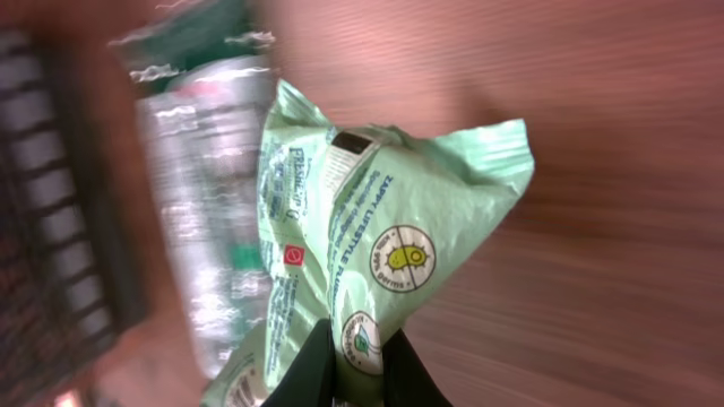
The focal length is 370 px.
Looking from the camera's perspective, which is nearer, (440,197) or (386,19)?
(440,197)

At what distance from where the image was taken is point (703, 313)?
0.117m

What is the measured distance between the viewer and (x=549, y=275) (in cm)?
14.2

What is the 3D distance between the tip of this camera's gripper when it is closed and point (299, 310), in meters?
0.023

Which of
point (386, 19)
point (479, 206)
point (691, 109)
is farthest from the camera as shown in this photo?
point (386, 19)

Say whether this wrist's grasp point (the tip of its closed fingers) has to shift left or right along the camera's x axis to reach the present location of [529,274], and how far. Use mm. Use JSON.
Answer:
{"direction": "right", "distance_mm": 69}

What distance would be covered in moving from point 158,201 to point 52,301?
14.9 centimetres

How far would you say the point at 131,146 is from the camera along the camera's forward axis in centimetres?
32.6

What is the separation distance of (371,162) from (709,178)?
0.345 ft

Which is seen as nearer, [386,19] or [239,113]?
[386,19]

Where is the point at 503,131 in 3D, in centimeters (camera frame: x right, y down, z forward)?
(3.3, -1.6, 8.2)

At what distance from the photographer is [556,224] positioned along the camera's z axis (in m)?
0.136

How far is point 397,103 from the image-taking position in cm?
16.2

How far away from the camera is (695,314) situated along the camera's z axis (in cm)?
11.8

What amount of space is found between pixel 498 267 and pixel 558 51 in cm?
8.5

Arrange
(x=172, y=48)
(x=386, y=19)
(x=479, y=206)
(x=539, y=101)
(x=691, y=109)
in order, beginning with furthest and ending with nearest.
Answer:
1. (x=172, y=48)
2. (x=386, y=19)
3. (x=539, y=101)
4. (x=691, y=109)
5. (x=479, y=206)

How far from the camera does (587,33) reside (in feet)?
0.381

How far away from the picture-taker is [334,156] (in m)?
0.090

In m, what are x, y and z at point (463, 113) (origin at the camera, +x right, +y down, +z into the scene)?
(0.042, -0.035, 0.146)

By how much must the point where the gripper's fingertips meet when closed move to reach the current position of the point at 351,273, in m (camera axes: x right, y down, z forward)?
(-0.001, -0.020, -0.019)

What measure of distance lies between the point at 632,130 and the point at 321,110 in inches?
5.14

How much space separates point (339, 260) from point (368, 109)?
11.0 cm

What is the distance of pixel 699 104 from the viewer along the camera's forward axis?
0.345ft

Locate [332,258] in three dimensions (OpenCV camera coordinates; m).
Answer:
(-0.006, 0.012, 0.080)

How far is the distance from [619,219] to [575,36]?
0.207 ft

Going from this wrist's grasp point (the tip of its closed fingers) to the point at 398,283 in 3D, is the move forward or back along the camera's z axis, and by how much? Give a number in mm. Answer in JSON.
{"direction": "back", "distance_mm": 22}
